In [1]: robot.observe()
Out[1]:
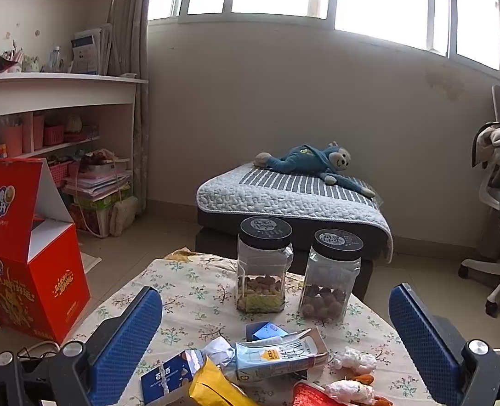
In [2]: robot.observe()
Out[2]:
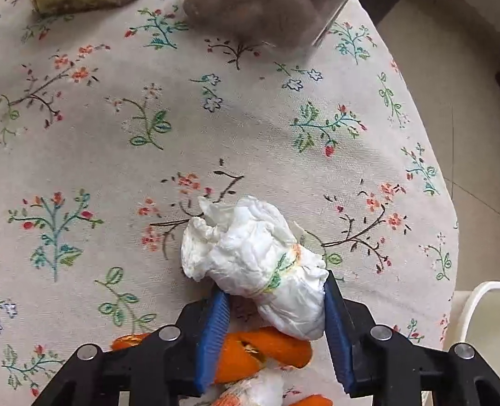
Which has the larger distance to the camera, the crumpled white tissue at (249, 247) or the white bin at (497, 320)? white bin
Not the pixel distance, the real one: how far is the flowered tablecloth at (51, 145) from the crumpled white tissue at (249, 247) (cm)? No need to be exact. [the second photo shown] 11
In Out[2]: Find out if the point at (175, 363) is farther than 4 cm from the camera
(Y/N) Y
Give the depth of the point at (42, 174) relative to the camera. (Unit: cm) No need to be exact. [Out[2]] 12
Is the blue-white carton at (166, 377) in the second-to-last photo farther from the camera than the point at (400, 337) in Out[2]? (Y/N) Y
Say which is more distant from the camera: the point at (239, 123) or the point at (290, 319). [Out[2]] point at (239, 123)
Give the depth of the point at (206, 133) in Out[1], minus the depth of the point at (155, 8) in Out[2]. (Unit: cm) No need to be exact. 124
